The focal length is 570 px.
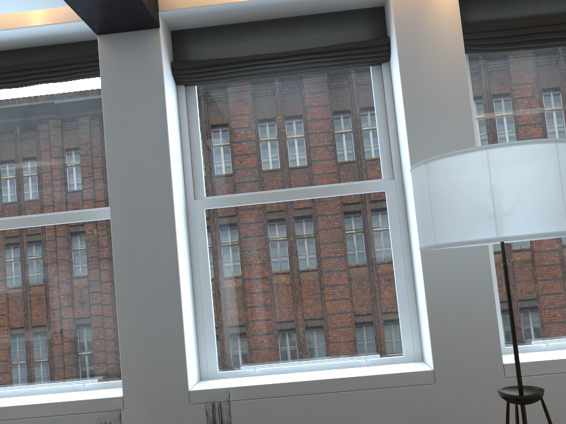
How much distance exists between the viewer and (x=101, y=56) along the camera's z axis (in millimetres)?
3578

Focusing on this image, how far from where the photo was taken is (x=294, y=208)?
375 centimetres

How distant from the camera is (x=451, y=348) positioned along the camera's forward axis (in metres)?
3.28

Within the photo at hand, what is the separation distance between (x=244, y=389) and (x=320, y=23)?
7.83ft

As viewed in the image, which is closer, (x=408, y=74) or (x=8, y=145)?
(x=408, y=74)

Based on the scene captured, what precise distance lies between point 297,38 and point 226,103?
636 mm

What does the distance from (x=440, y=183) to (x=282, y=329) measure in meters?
1.77

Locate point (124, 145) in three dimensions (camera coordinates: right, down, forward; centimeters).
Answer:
(-97, -41, 351)

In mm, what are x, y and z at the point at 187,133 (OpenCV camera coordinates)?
(-641, -525, 3835)

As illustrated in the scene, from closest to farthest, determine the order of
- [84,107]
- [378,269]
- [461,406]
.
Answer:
1. [461,406]
2. [378,269]
3. [84,107]

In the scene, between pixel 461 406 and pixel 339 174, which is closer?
pixel 461 406

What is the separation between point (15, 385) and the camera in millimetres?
3751

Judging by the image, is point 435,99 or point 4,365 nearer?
point 435,99

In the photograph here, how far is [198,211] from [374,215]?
3.80 ft

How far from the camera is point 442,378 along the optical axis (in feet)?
10.7

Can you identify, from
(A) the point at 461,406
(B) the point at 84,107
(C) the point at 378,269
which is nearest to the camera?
(A) the point at 461,406

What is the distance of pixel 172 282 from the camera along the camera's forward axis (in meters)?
3.41

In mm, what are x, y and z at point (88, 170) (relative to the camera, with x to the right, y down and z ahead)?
(-1322, -280, 3897)

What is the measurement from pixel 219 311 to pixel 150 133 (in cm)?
121

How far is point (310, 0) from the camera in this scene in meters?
3.61

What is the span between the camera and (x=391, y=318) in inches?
143

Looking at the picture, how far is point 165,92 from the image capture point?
3.54 m

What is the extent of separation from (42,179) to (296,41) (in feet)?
6.41
